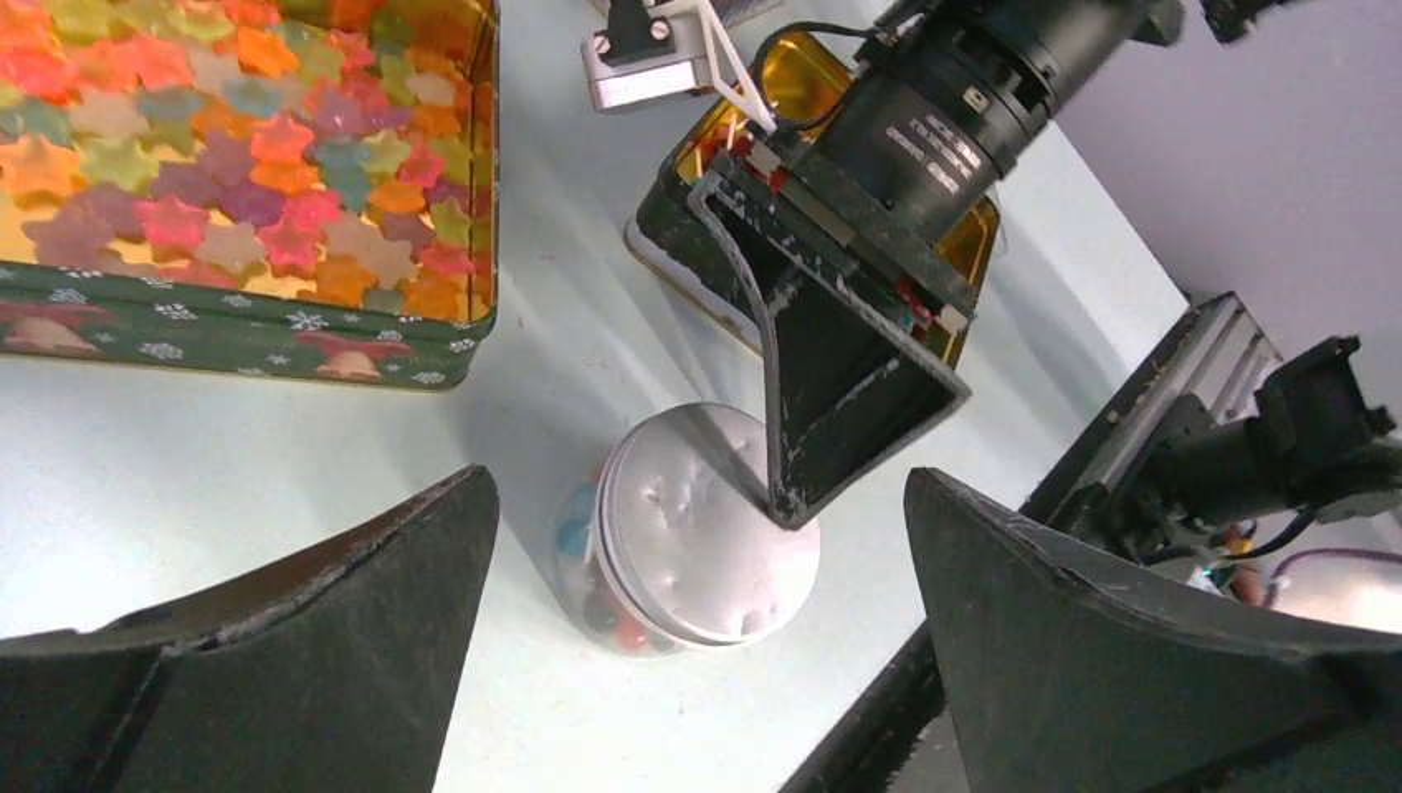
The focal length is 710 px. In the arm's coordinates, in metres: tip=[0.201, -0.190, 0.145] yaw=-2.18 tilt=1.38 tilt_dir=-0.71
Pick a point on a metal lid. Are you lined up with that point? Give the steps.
Metal lid: at (713, 570)
Where the gripper would land if lowered vertically: (522, 602)
Error right in the picture ≈ 0.045 m
Error up in the picture ≈ 0.002 m
Picture right, in the arm's axes = (cos(yaw), sin(yaw)) = (cos(-2.18), sin(-2.18)) = (-0.572, -0.820)
Picture up, in the arm's axes = (-sin(yaw), cos(yaw)) = (0.820, -0.572)
Move = error right · picture right + error up · picture up = 0.045 · (-0.572, -0.820) + 0.002 · (0.820, -0.572) = (-0.024, -0.038) m
Target = tip + move = (0.201, -0.190) + (-0.024, -0.038) = (0.177, -0.228) m
Length of the move = √((-0.024)² + (-0.038)²) = 0.045 m
Lined up (within 0.02 m)? 0.045 ≥ 0.02, so no
